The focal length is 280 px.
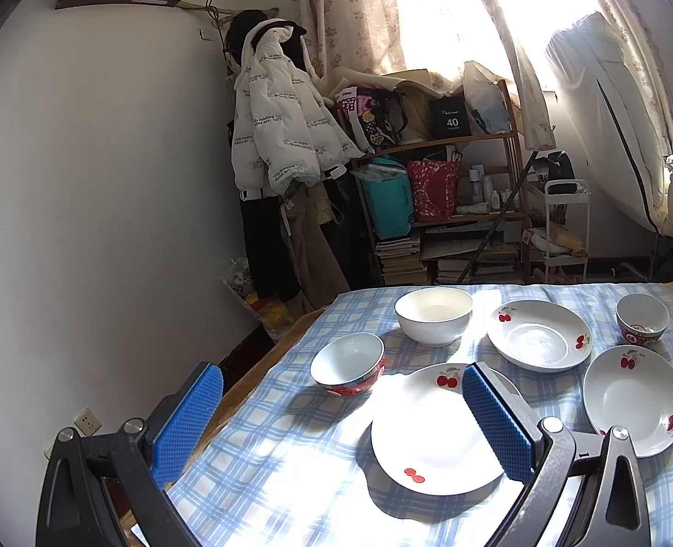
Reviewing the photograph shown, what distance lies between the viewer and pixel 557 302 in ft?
1.409

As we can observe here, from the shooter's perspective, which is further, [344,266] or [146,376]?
[344,266]

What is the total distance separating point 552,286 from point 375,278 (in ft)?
2.862

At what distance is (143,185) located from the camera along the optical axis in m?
0.890

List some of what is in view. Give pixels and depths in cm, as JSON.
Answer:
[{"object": "red-rimmed bowl", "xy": [348, 364], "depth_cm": 43.8}]

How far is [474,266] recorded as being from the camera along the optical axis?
1173 millimetres

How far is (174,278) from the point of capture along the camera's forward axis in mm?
1026

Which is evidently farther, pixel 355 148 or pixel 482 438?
pixel 355 148

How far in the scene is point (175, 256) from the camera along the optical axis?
1032 mm

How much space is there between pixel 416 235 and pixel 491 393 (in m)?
1.177

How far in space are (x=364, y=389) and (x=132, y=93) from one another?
1323mm

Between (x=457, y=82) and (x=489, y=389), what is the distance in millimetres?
1399

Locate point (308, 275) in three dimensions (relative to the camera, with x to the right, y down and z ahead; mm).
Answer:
(-123, 8, 1262)

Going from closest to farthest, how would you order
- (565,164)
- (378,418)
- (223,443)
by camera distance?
1. (378,418)
2. (223,443)
3. (565,164)

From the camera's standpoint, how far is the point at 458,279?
116.7 centimetres

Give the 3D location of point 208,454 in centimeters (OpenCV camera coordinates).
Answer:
(-19.9, 27.5, 34.0)

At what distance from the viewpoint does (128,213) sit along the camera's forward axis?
0.844 metres

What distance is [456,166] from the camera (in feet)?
3.380
